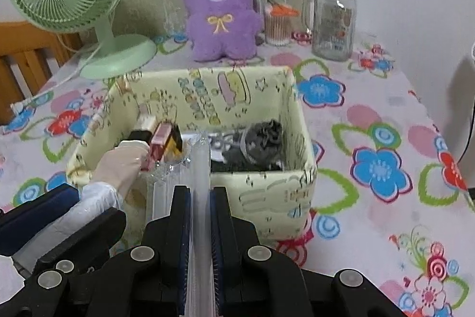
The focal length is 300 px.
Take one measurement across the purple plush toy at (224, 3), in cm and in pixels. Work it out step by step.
Physical size ≈ 12.3 cm
Opposite edges: (186, 8), (253, 1)
Size in pixels = sqrt((253 - 186)^2 + (8 - 1)^2) = 67 px
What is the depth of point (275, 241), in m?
0.254
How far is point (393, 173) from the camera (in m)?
0.285
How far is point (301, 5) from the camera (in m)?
0.570
